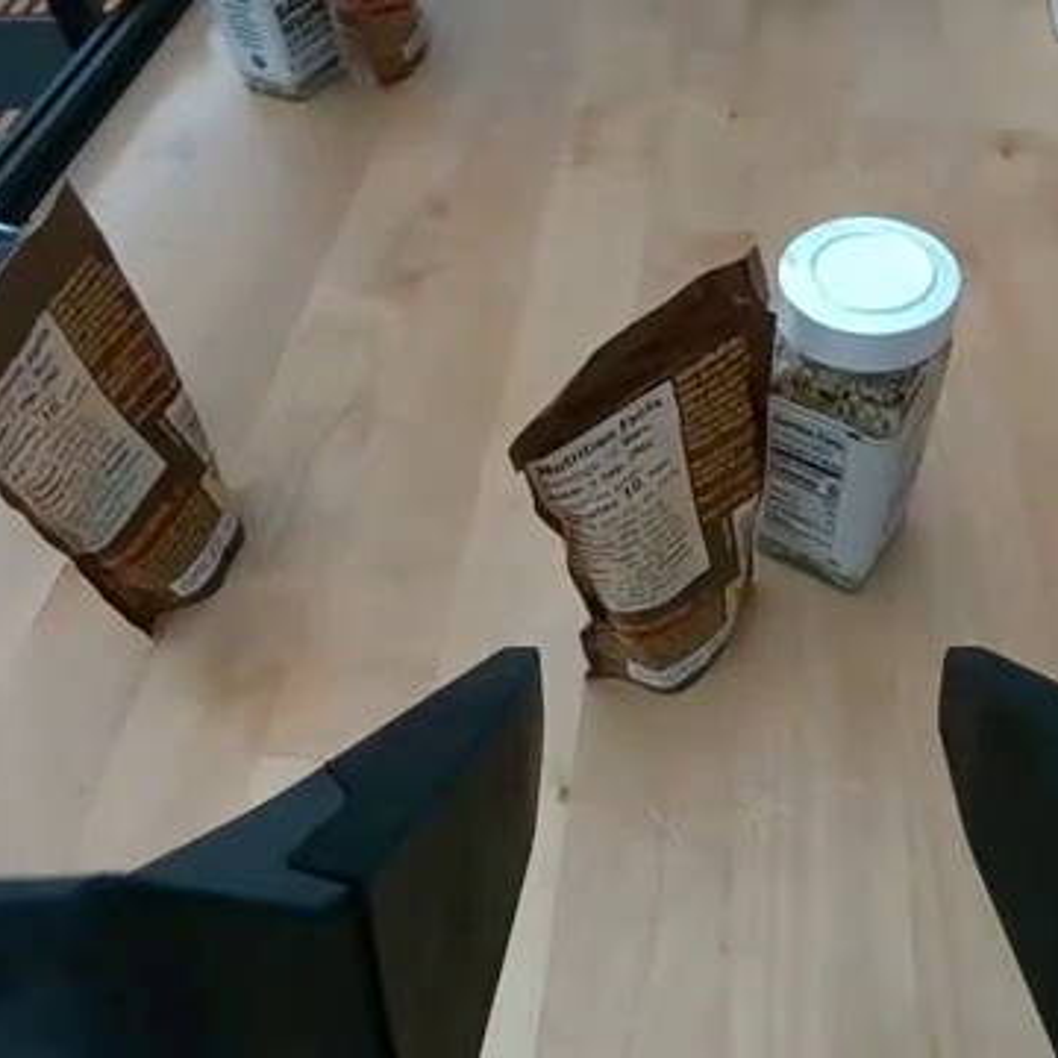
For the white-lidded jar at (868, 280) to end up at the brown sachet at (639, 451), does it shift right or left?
left
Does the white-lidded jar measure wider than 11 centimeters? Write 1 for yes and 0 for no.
0
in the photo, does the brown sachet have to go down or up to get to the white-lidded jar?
up
